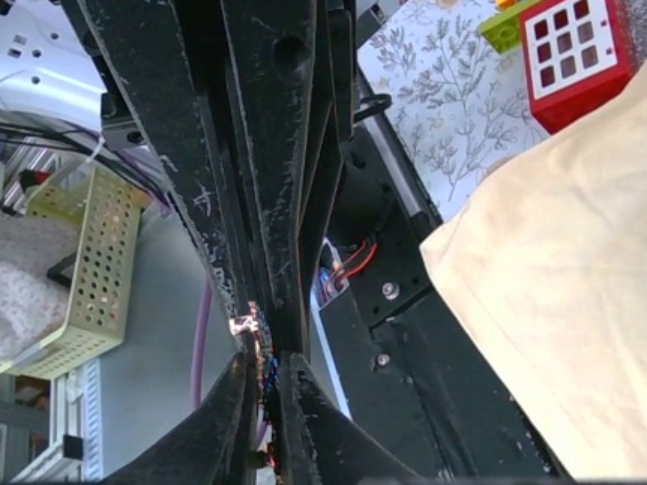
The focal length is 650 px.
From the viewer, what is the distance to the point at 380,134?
601 mm

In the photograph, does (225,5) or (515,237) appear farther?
(515,237)

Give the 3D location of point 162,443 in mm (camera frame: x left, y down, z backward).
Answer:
(23, 28, -88)

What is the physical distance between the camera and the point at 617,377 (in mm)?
381

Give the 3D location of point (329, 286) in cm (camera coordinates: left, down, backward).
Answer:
(-0.4, 3.8, -56.4)

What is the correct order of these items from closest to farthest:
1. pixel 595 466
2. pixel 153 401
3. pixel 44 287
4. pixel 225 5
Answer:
pixel 225 5 → pixel 595 466 → pixel 153 401 → pixel 44 287

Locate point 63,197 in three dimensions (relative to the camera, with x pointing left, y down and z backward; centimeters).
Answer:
(38.1, -6.6, -92.6)

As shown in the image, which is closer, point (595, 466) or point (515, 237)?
point (595, 466)

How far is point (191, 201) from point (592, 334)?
0.324 meters

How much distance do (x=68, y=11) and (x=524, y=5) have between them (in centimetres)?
42.9

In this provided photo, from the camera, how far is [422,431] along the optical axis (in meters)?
0.449

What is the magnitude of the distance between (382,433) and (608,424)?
0.515 feet

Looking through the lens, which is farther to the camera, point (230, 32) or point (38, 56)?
point (38, 56)

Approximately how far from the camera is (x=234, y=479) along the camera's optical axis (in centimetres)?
7.4

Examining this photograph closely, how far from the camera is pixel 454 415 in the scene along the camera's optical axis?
441 millimetres

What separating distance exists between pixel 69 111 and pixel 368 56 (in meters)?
0.320

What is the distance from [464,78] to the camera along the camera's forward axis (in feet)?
1.852

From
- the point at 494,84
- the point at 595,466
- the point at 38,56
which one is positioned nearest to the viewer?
the point at 595,466

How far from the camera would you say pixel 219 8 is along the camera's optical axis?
0.465 ft

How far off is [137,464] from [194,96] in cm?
8.6

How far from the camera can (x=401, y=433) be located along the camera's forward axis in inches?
18.05

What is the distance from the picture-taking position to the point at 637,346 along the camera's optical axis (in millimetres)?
381

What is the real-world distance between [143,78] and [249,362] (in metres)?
0.065
